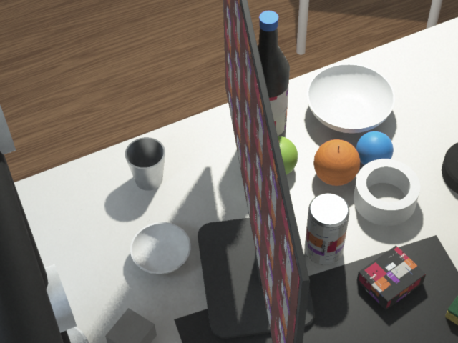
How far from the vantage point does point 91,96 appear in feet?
8.718

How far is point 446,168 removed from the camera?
155.1cm

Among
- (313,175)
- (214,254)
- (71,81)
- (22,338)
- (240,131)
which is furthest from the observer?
(71,81)

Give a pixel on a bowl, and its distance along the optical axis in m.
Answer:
(351,97), 1.693 m

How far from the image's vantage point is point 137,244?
1.483m

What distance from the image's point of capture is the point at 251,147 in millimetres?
1206

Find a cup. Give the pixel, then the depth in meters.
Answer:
(144, 158), 1.577 meters

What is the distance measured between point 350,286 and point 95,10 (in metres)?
1.734

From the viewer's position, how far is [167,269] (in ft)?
4.808

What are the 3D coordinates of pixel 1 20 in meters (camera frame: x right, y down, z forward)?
(-0.743, -0.495, 2.865)

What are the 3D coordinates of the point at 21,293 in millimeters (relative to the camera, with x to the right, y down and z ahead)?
(-227, 133, 958)

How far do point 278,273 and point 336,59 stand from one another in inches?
69.32

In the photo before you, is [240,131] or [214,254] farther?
[214,254]

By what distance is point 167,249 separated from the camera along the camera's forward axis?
1.492m

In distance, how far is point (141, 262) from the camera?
1.469 metres

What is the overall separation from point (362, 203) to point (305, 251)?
5.17 inches

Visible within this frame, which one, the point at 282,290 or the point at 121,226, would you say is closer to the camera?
the point at 282,290

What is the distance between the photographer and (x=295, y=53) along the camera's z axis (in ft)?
9.027

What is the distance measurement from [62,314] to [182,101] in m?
1.507
